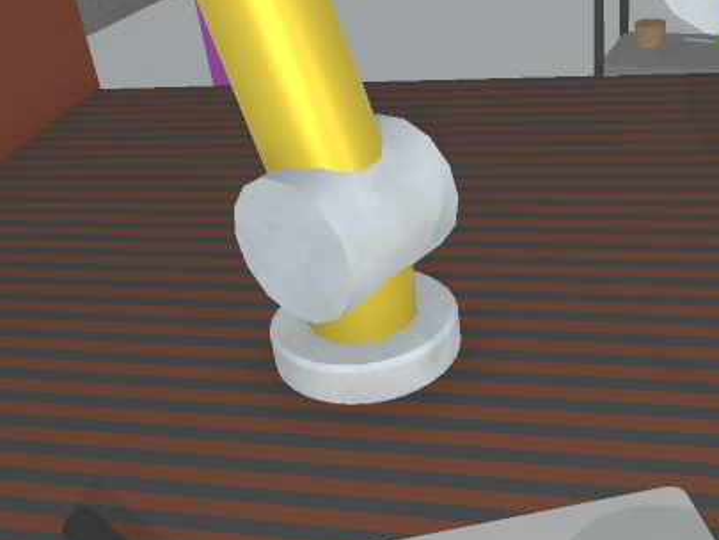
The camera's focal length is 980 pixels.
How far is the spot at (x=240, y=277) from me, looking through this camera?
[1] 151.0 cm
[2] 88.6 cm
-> [2] 88.6 cm
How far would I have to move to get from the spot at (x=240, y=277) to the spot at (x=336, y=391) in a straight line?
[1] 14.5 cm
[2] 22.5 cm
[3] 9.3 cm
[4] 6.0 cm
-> [2] 22.5 cm
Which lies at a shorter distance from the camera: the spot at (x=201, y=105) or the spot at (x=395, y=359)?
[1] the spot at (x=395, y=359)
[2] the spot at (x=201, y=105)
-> [1] the spot at (x=395, y=359)
